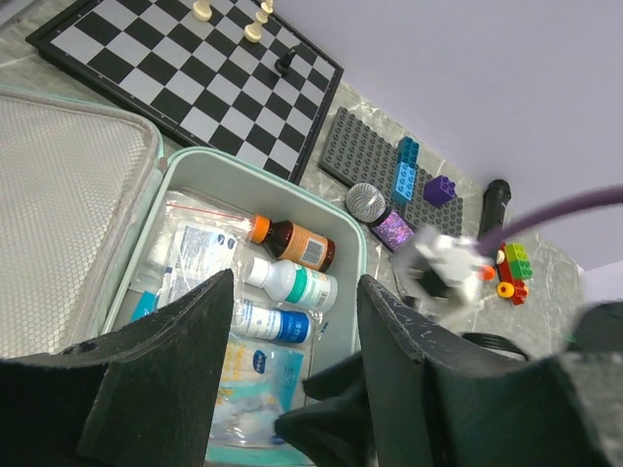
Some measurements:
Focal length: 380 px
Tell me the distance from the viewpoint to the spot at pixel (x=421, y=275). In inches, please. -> 7.9 inches.
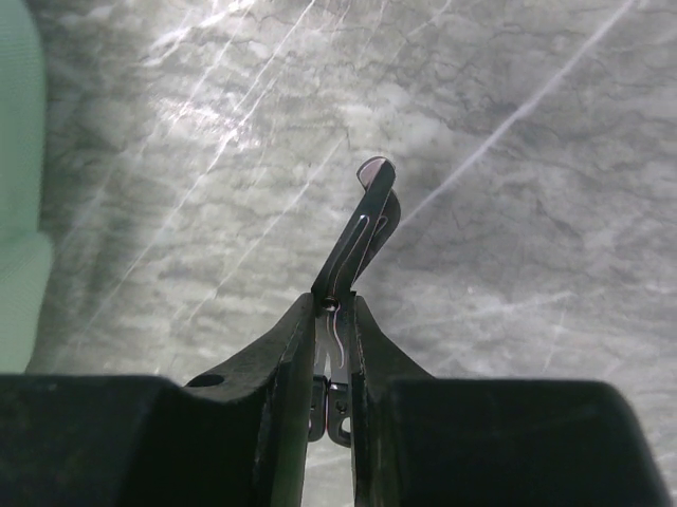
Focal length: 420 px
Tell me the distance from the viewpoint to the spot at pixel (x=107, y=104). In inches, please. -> 6.0 inches.
